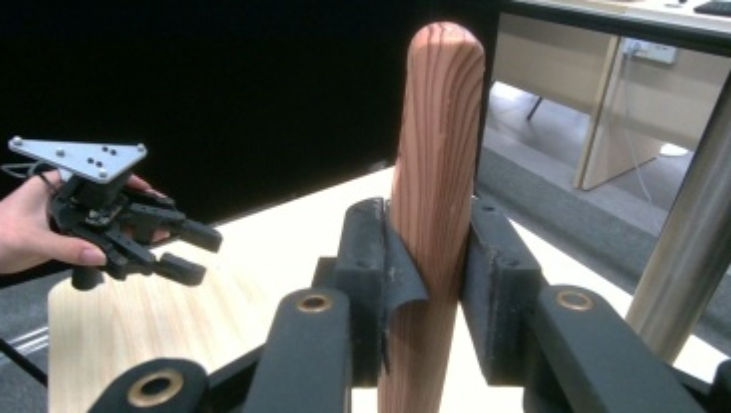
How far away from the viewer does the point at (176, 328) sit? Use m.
Around 0.509 metres.
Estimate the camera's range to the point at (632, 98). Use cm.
The camera is 171.3 centimetres from the point at (632, 98).
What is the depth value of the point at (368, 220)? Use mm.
Around 94 millimetres.
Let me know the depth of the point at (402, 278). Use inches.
3.3 inches or so.
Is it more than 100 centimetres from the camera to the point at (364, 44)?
yep
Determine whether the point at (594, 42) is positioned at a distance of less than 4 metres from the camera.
yep
